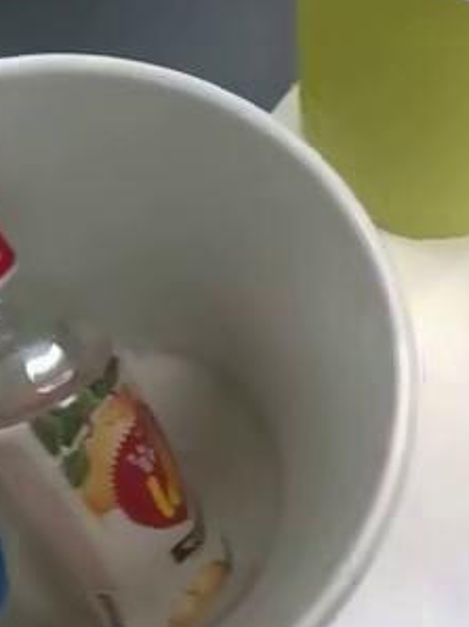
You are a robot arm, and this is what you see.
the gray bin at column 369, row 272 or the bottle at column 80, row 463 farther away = the bottle
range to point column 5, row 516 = 41.3 cm
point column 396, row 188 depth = 45.8 cm
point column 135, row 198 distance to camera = 33.9 cm
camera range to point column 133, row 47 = 145.8 cm
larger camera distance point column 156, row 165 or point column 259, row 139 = point column 156, row 165
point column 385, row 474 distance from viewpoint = 22.5 cm
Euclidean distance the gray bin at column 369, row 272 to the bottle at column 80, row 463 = 14.3 cm
